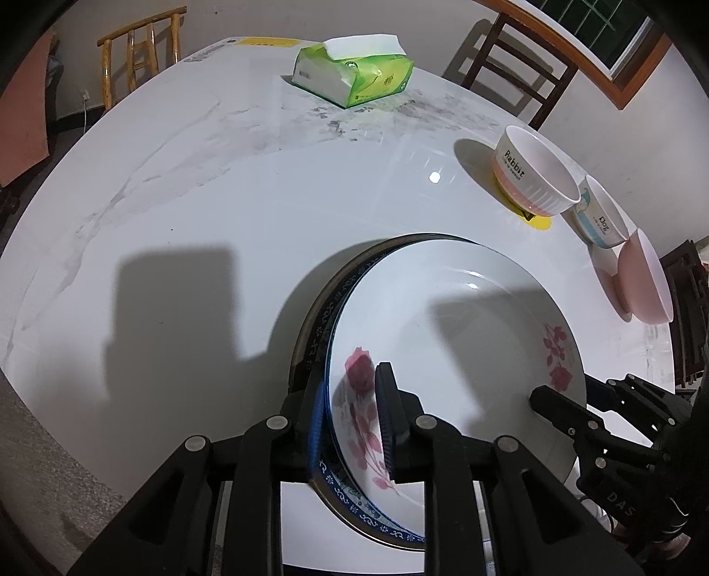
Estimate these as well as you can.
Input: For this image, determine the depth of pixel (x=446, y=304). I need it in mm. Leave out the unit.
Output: 164
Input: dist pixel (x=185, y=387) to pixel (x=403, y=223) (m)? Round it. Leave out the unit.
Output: 0.19
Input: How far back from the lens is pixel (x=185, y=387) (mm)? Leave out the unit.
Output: 131
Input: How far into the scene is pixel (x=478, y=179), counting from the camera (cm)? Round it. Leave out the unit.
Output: 26
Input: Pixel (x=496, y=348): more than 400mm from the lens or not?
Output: no
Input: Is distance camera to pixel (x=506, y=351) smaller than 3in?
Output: no
